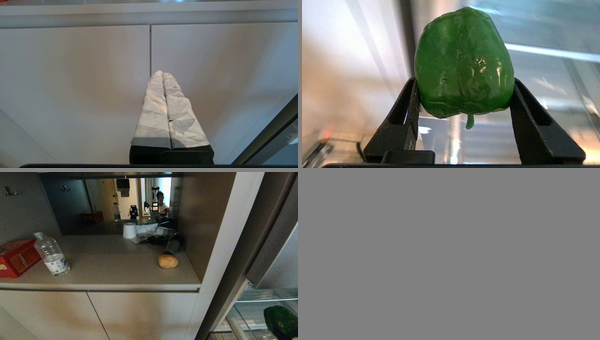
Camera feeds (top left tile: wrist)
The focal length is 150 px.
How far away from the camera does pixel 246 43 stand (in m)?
0.333

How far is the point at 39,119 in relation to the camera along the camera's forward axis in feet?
1.857

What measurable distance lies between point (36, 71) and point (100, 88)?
176 millimetres

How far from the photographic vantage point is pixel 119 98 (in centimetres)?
46.3

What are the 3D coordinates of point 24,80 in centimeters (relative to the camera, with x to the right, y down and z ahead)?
(-36.5, -1.6, 43.4)

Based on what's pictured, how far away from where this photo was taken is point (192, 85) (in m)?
0.418

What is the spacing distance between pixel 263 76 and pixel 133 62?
0.340 m

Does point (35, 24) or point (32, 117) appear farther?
point (32, 117)

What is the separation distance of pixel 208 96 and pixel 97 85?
1.066ft

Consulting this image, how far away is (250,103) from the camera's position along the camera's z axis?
17.95 inches

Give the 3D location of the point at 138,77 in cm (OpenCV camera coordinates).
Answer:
(-2.9, -2.2, 40.4)

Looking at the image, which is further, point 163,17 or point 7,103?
point 7,103

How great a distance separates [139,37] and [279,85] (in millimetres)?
395

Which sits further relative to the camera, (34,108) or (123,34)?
(34,108)

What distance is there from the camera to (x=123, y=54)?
1.183 ft

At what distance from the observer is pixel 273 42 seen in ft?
1.074

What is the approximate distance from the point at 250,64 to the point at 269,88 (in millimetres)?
108

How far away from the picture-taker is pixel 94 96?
0.464 metres

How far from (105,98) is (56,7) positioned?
0.870 ft

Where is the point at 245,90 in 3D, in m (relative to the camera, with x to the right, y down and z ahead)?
(0.273, 0.013, 0.425)

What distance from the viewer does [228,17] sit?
310mm
